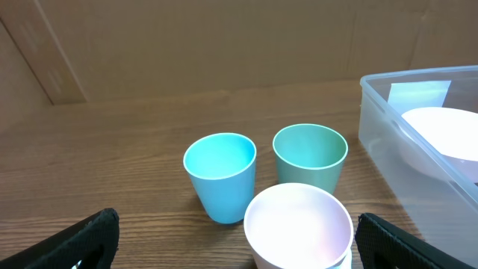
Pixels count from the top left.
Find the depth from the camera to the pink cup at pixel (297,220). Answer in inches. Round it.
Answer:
9
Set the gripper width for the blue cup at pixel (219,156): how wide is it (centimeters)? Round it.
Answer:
6
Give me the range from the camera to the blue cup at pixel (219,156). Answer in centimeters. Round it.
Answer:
29
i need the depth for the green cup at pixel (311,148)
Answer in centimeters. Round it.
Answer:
29
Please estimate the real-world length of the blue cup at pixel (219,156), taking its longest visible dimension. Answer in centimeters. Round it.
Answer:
10
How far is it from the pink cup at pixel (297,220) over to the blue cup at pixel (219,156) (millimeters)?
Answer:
116
